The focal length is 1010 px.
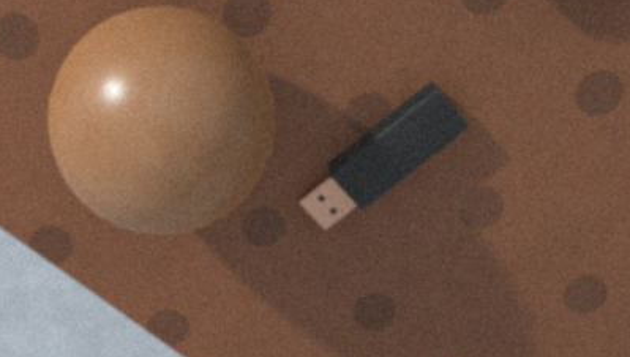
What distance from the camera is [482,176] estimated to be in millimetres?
298

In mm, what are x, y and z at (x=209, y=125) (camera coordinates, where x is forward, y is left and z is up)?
(227, 24, 12)

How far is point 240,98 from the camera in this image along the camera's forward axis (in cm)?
23.3

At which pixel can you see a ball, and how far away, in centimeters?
(161, 120), 22.3 centimeters

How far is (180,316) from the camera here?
30.5 centimetres

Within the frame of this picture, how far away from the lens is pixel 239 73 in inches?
9.25

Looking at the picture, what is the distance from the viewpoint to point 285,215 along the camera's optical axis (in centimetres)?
29.6

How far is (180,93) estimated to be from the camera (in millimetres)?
225

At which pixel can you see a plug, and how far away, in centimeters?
[384, 155], 28.3 centimeters

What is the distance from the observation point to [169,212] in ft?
0.77

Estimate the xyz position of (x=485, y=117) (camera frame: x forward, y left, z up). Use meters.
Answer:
(0.291, -0.047, 0.017)

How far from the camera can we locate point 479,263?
0.31 meters
